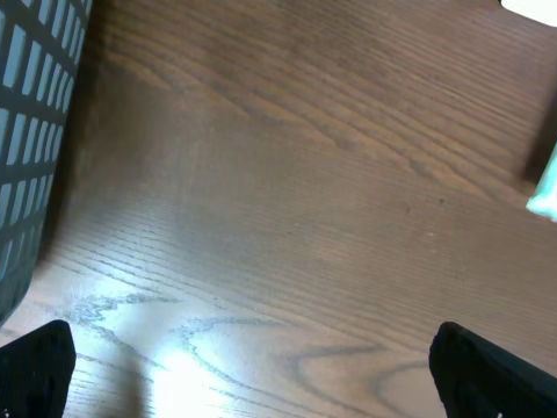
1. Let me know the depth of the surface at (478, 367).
7.9cm
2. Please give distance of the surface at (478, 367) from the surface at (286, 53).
32.1cm
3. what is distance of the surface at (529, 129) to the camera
42.3cm
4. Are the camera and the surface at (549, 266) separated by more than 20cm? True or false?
true
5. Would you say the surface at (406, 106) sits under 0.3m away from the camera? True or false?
false
